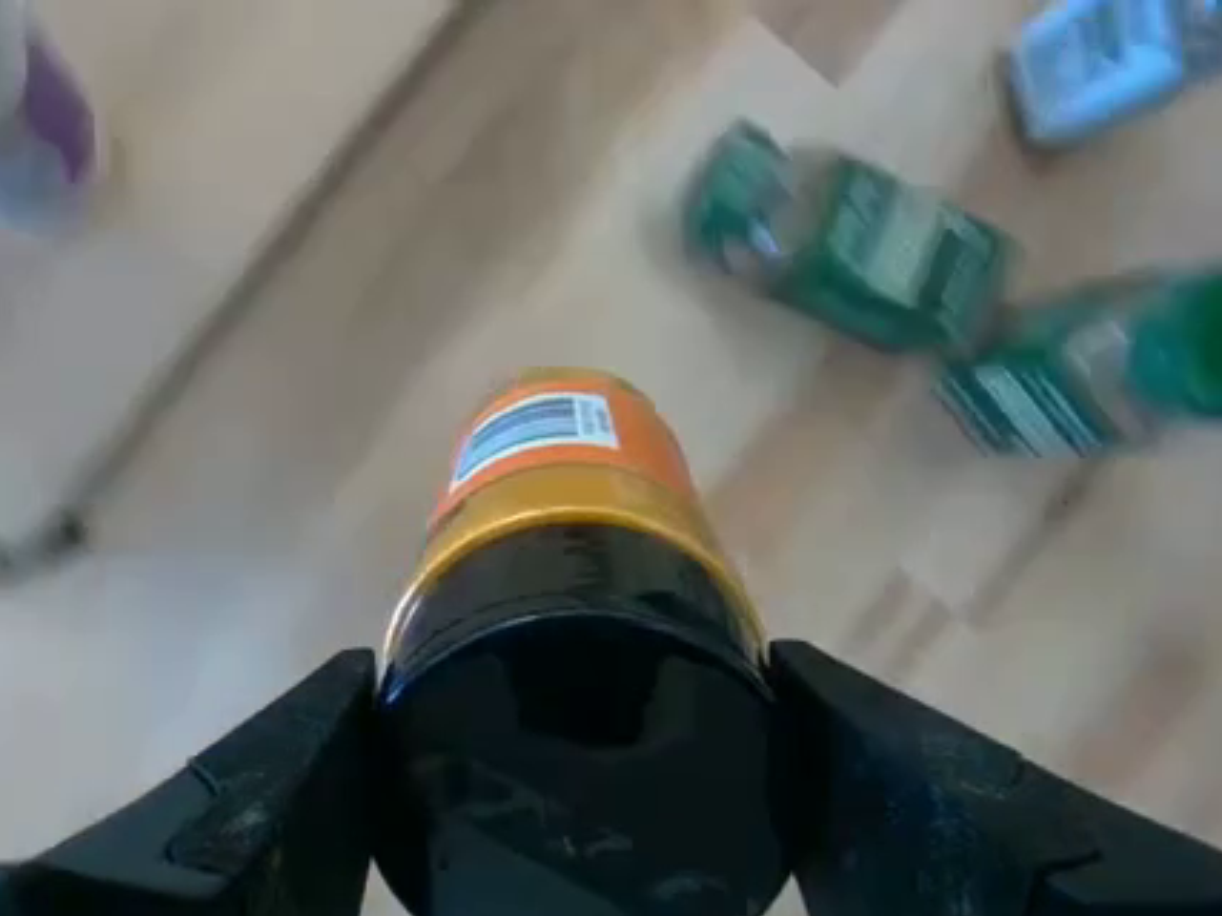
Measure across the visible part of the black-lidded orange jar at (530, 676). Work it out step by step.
Real size ≈ 3.5 cm
Endpoints: (387, 676), (759, 676)
Size in the image = 759 − 387 = 372 px
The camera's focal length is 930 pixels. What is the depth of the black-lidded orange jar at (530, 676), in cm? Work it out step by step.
Distance = focal length × real size ÷ size in the image = 930 × 3.5 ÷ 372 = 8.8 cm
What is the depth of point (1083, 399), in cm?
28.6
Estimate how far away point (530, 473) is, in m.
0.12
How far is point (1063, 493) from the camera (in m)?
0.36
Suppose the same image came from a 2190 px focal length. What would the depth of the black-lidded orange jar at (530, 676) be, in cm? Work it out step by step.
Distance = focal length × real size ÷ size in the image = 2190 × 3.5 ÷ 372 = 20.6 cm
